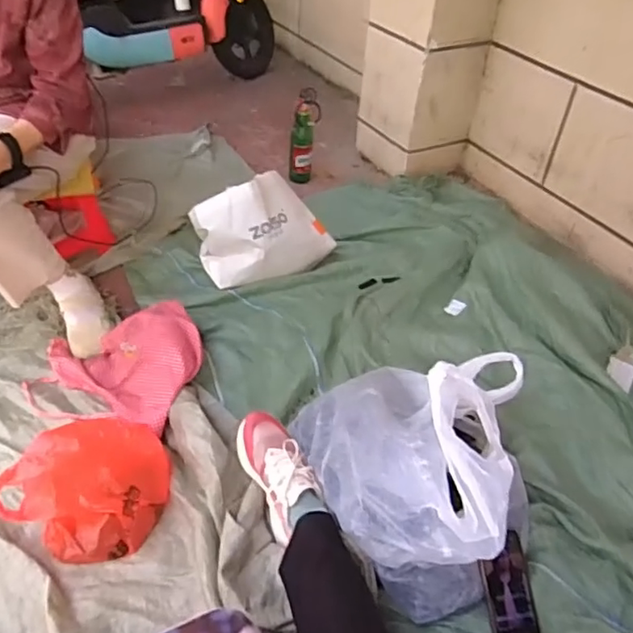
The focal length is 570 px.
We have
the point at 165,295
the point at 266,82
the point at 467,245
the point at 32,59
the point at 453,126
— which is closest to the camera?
the point at 32,59

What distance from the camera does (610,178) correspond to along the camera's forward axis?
149.5 centimetres

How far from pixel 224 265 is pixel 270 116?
1.216 m

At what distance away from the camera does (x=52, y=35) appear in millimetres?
1102

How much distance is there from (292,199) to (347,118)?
1.267 m

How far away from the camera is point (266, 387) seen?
1140 mm

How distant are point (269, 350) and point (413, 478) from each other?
0.563m

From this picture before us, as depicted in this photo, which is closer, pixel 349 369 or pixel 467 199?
pixel 349 369

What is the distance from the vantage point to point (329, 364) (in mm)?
1235

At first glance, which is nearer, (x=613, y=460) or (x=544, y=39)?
(x=613, y=460)

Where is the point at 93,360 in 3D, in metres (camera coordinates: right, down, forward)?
(-0.469, 0.092, 1.210)

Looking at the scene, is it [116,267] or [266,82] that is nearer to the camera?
[116,267]

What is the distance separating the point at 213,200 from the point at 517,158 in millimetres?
971

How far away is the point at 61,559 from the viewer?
917mm

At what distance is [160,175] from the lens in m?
1.857

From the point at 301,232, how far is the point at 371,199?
1.508ft

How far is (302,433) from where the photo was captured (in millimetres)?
1054

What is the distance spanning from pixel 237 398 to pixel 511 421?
0.545 metres

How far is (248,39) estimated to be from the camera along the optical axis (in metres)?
2.602

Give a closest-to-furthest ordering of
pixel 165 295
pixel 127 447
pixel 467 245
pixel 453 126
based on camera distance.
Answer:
pixel 127 447, pixel 165 295, pixel 467 245, pixel 453 126

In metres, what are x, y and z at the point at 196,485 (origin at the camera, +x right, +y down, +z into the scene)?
(-0.204, 0.288, 0.982)

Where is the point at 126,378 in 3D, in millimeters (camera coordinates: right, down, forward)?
(-389, 126, 1177)

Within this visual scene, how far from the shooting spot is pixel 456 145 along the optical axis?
74.75 inches
